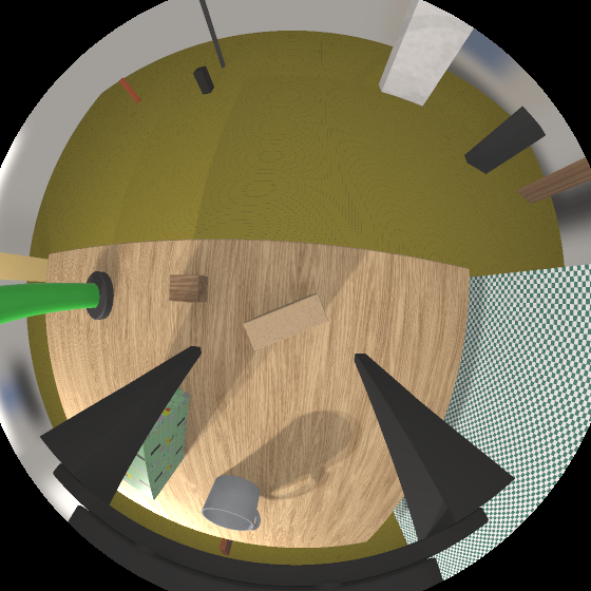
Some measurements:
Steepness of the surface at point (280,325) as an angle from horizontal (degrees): 0
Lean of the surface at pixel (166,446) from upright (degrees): 0
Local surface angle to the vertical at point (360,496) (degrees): 90
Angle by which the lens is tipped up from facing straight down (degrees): 0
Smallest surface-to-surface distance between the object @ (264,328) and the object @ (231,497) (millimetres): 286
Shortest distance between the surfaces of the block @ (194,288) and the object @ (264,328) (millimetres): 69
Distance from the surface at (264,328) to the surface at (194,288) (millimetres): 104
